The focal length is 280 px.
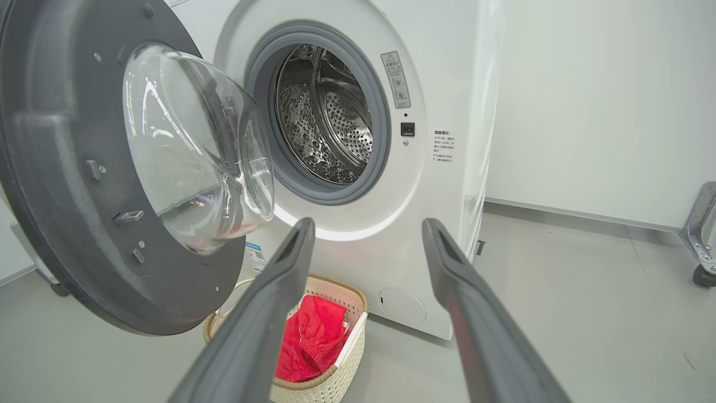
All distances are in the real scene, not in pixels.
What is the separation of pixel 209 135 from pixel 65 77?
14.0 cm

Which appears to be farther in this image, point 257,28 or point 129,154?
point 257,28

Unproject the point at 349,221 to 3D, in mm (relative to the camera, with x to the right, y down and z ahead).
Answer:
(-15, -5, 534)

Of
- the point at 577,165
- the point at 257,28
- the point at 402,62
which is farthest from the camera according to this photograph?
the point at 577,165

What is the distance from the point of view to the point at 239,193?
340 millimetres

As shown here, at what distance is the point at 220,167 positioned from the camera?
32.1 cm

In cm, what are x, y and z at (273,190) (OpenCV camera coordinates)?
(-12.6, -5.0, 41.3)

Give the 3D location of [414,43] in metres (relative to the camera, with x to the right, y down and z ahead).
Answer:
(0.071, -0.223, 0.334)

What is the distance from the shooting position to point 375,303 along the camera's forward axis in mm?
600

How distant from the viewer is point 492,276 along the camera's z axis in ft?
2.38

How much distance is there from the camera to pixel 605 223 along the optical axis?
0.88 meters

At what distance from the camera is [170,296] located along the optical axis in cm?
26.5

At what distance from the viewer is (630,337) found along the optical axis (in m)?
0.53

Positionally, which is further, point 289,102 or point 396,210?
point 289,102

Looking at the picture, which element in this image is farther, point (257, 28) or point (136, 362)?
point (136, 362)

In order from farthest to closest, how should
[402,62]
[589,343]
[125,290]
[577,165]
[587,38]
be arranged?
[577,165] > [587,38] > [589,343] > [402,62] > [125,290]

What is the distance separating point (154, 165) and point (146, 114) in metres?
0.05

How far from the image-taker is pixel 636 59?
0.60m

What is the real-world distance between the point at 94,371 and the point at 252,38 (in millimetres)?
758

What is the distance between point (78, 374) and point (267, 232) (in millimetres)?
505

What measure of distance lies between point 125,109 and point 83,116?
0.04 metres

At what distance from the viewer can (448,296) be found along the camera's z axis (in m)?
0.08

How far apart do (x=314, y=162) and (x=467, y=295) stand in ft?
1.76
